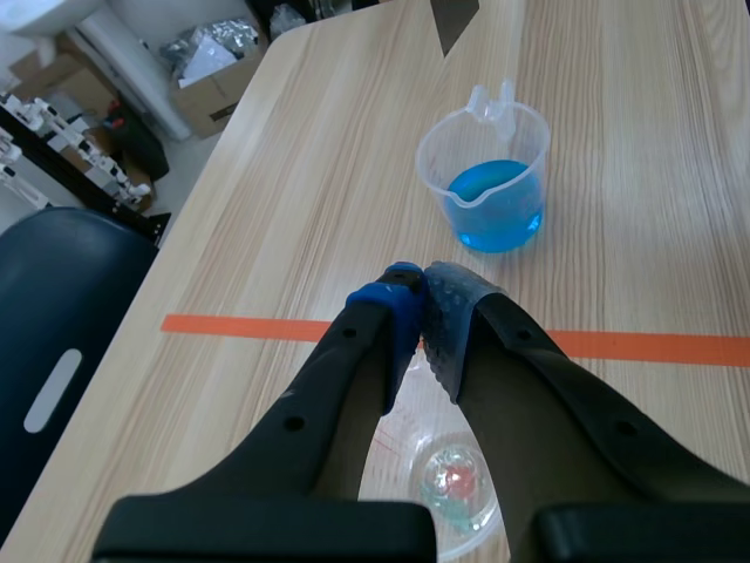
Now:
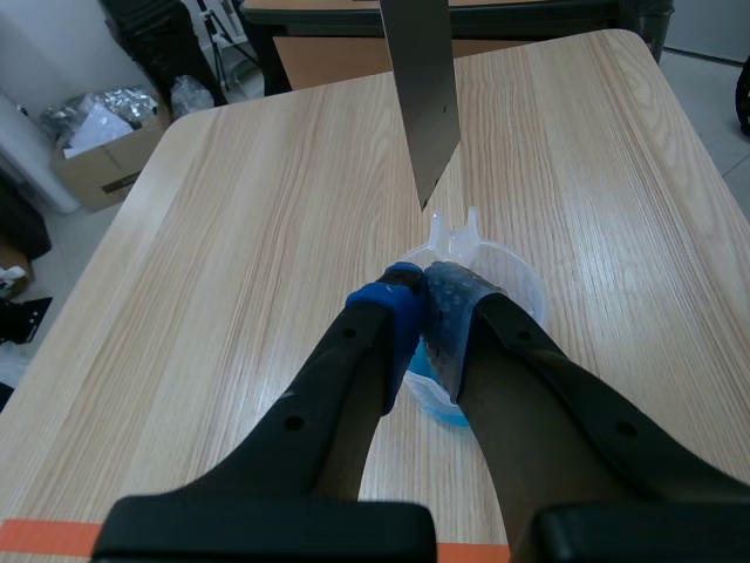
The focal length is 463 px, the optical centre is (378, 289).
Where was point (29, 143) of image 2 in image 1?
[151, 75]
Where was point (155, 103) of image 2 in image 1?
[256, 34]
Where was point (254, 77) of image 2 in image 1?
[345, 4]
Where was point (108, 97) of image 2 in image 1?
[215, 29]
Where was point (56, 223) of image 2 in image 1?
[173, 149]
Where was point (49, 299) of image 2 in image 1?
[169, 214]
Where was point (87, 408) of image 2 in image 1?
[215, 249]
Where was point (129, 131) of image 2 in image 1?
[233, 61]
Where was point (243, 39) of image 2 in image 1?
out of view
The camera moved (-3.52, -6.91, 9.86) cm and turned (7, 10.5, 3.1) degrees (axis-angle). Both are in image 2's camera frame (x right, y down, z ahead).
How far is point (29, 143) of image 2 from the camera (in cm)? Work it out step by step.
Same point in image 1: (151, 75)
Lens distortion: small
With the camera's turn undone = (151, 75) rotated by (-7, -10.5, -3.1) degrees = (38, 136)
Parallax in x = 38 - 29 = 9 px, too small to triangulate
Depth by eye ≈ 191.1 cm
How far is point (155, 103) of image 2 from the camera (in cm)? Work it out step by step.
Same point in image 1: (256, 34)
Lens distortion: small
With the camera's turn undone = (256, 34) rotated by (-7, -10.5, -3.1) degrees = (157, 98)
Parallax in y = 98 - 103 = -5 px, too small to triangulate
Depth by eye ≈ 197.4 cm
